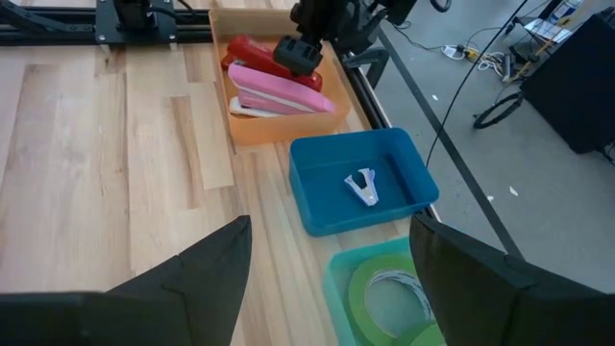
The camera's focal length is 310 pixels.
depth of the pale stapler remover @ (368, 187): 1.5 feet
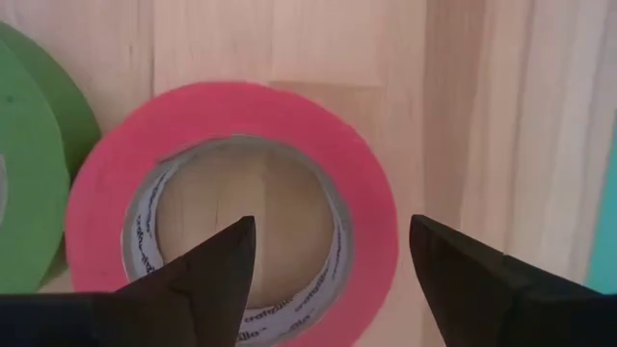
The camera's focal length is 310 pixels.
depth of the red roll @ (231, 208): 0.4 feet
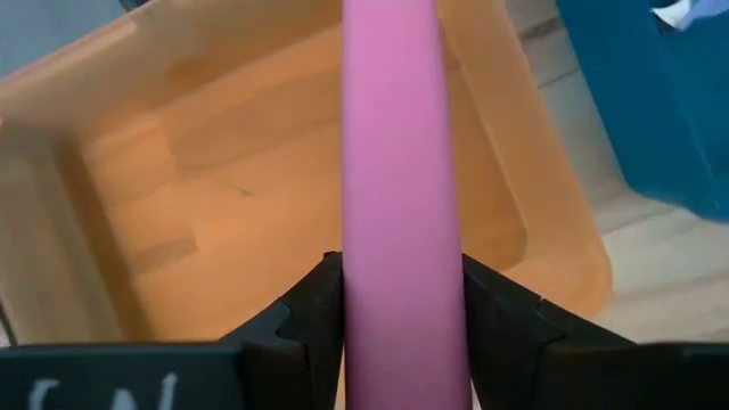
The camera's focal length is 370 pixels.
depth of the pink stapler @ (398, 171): 0.3 feet
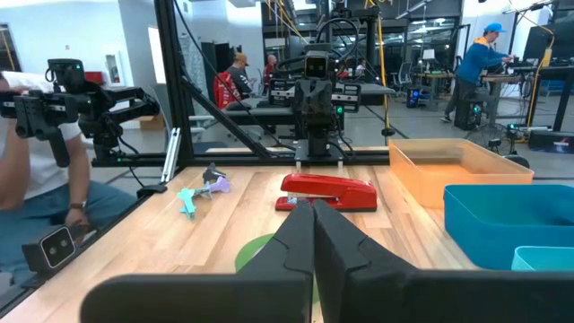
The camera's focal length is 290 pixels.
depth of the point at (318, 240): 0.3 feet
